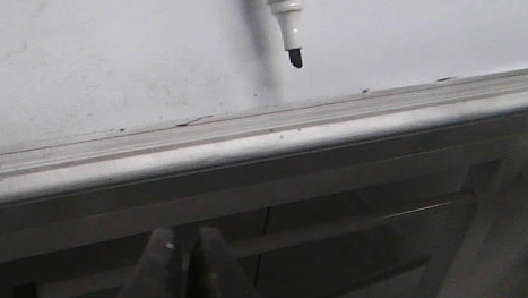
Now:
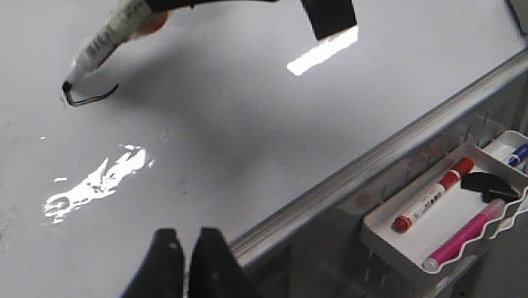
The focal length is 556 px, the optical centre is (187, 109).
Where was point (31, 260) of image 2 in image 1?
out of view
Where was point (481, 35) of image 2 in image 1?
out of view
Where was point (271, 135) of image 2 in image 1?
out of view
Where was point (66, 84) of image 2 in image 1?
out of view
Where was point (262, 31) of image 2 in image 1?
out of view
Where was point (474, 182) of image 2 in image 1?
out of view
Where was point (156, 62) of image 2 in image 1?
out of view
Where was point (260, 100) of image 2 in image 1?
out of view
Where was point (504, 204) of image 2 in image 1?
out of view
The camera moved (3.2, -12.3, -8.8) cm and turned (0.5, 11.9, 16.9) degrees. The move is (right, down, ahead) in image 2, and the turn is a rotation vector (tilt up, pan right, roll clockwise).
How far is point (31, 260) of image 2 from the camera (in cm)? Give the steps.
Match in image 1: out of view, so can't triangulate
Depth ≈ 30.3 cm
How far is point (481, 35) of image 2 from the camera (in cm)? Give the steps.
Match in image 1: out of view, so can't triangulate
Depth ≈ 51.6 cm
